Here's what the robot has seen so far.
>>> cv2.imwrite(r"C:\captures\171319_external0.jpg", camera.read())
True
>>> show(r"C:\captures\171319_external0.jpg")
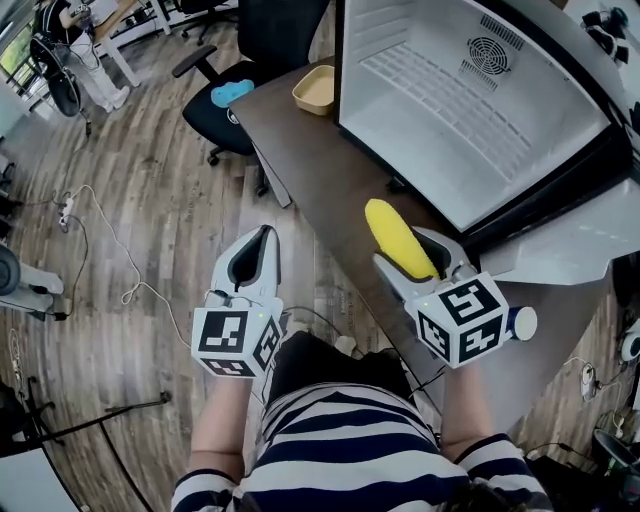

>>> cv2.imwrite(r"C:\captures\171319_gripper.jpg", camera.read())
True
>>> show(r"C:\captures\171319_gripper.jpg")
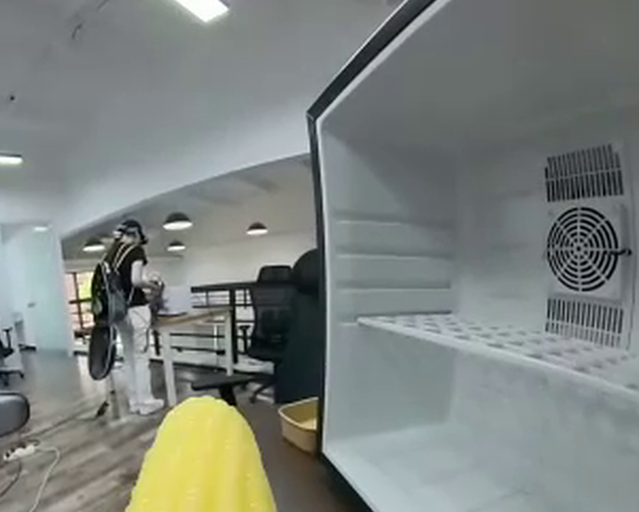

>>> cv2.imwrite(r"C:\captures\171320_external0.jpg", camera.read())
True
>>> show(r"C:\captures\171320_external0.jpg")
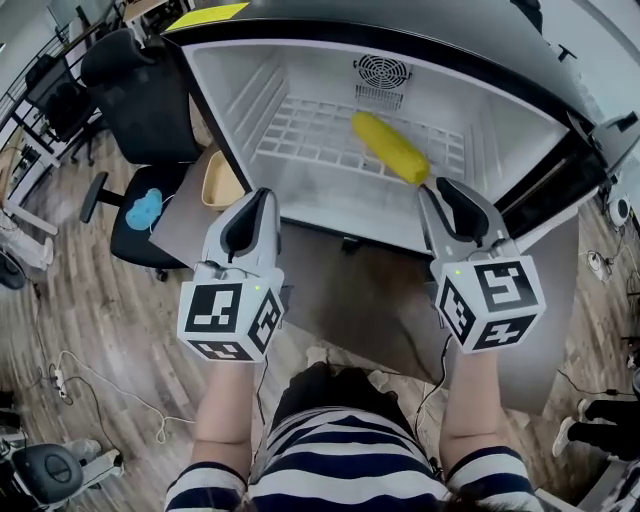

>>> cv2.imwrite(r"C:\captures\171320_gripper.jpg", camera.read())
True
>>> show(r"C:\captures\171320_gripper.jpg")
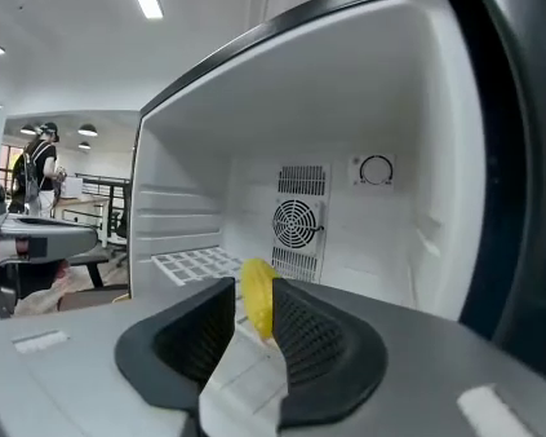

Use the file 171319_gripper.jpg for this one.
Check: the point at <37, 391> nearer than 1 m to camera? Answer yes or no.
No.
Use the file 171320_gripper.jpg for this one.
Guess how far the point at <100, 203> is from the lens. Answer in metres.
About 2.17 m.
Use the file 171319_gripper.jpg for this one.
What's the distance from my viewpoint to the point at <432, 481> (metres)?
About 0.32 m.
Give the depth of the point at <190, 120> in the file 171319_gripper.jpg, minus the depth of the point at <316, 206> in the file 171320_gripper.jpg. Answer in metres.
3.16 m.
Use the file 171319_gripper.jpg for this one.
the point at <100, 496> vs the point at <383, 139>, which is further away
The point at <100, 496>.
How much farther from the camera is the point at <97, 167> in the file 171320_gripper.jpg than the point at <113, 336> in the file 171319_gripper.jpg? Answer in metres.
1.32 m.
